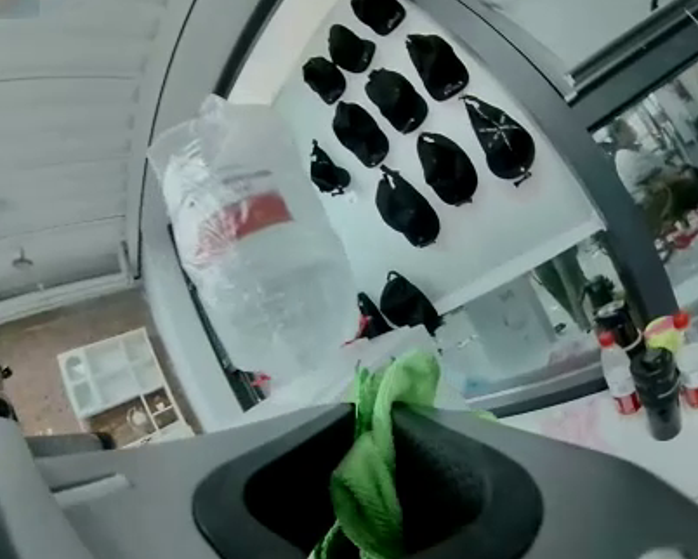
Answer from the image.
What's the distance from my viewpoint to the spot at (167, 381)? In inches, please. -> 99.1 in
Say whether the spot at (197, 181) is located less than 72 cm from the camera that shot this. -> Yes
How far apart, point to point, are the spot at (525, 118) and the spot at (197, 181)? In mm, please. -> 739 mm
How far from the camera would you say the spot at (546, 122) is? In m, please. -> 0.441 m
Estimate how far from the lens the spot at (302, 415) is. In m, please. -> 0.093 m
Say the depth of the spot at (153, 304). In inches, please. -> 101.7 in
